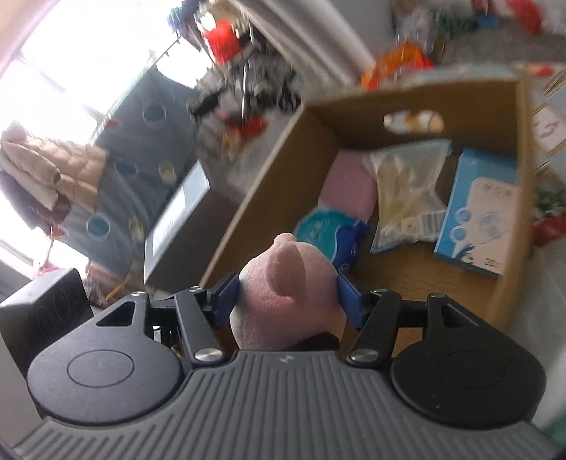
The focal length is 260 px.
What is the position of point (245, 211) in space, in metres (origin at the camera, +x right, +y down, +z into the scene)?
(-0.053, -0.008, 0.332)

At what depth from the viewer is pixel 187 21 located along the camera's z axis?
1741mm

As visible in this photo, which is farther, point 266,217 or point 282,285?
point 266,217

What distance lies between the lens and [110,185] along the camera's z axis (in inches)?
73.25

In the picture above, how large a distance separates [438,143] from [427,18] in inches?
57.64

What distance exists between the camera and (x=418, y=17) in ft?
3.504

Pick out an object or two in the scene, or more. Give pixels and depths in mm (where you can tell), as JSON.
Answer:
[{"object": "box", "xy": [269, 177], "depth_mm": 347}, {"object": "blue-white carton", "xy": [481, 219], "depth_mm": 202}, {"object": "pink packet", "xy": [350, 184], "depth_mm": 364}, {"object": "teal wipes pack", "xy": [325, 230], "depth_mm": 328}, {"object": "grey storage bin", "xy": [177, 219], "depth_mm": 1130}, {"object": "clear bag", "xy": [407, 191]}]

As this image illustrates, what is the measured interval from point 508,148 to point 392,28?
5.317ft

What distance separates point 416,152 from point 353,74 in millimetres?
1448

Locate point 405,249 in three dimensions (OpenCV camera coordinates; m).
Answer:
(0.133, 0.036, 0.276)

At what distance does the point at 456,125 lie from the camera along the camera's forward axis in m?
0.237

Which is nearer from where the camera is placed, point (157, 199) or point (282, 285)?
point (282, 285)

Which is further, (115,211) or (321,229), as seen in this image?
(115,211)

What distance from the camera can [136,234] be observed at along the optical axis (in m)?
2.090

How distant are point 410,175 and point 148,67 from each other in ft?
8.324

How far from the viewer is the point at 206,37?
5.727ft

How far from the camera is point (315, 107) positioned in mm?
361

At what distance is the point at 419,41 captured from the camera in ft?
3.613
